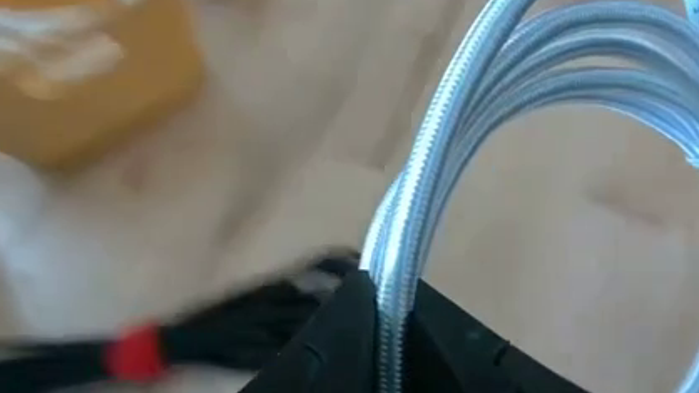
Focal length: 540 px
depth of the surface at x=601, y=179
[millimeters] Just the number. 246
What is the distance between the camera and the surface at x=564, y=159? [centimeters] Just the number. 25.4
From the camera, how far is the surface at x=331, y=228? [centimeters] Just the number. 25.3
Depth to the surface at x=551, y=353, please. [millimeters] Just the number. 210
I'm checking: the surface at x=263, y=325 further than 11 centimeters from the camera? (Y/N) Y
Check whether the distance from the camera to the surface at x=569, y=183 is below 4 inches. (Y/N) N
